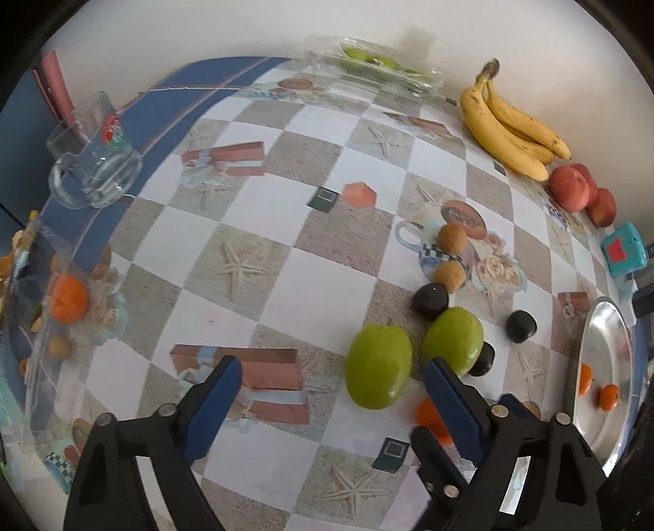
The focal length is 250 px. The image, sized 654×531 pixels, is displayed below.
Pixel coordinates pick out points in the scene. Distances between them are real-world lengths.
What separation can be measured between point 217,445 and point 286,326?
0.10 meters

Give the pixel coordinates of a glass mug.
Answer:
(95,164)

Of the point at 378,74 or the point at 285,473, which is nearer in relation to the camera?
the point at 285,473

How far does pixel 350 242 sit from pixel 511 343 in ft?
0.54

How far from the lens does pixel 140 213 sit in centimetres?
18.2

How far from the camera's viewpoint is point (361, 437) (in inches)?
5.62

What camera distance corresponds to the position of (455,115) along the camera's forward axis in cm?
28.5

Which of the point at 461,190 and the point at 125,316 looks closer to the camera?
the point at 125,316

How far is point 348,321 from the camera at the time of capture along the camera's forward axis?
16.9 cm

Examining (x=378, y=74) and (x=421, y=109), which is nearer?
(x=378, y=74)

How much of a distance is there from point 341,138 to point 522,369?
0.28 meters

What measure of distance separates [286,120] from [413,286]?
219 millimetres

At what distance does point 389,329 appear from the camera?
13.8cm

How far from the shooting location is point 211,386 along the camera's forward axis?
0.256 feet

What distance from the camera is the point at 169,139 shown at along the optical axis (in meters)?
0.22

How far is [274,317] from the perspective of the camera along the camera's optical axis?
16.5 cm

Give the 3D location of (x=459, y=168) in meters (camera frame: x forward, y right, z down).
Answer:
(0.232, 0.144, -0.134)

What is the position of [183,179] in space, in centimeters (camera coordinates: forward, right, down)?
(19.8, -14.4, -10.6)
